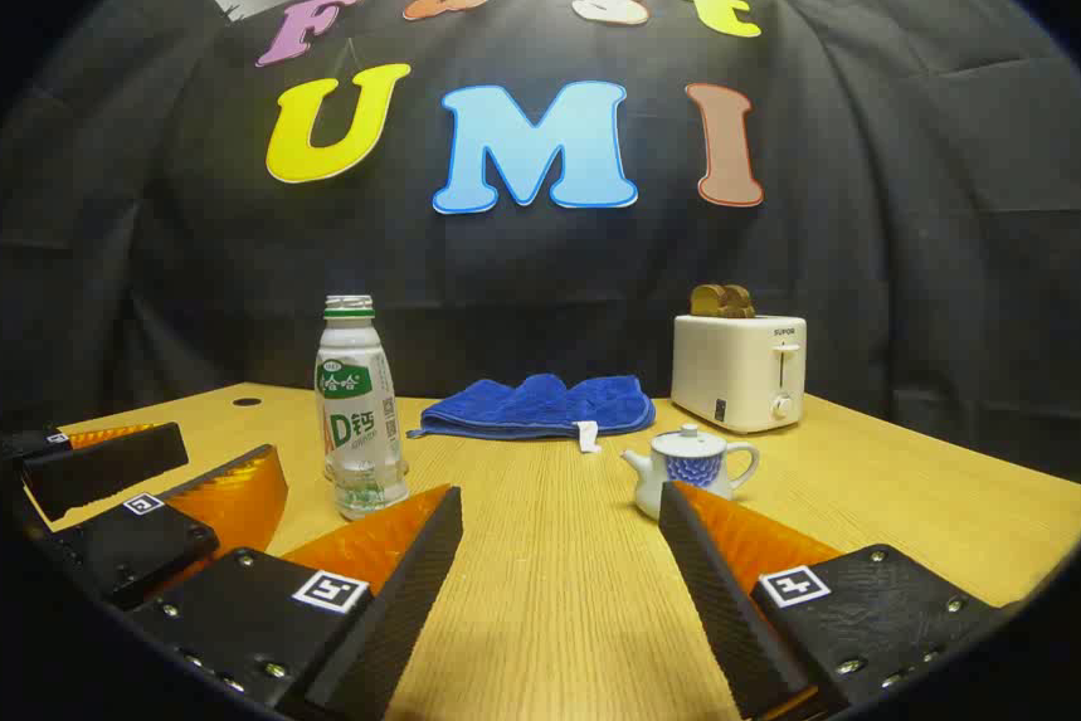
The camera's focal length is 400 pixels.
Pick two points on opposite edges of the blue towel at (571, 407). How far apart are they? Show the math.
True span ~ 31.4 cm
Edges: (429, 407), (653, 407)
Span in the image = 653 - 429 = 224 px
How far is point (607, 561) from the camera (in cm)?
21.8
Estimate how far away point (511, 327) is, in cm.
68.7
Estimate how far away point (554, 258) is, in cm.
68.1
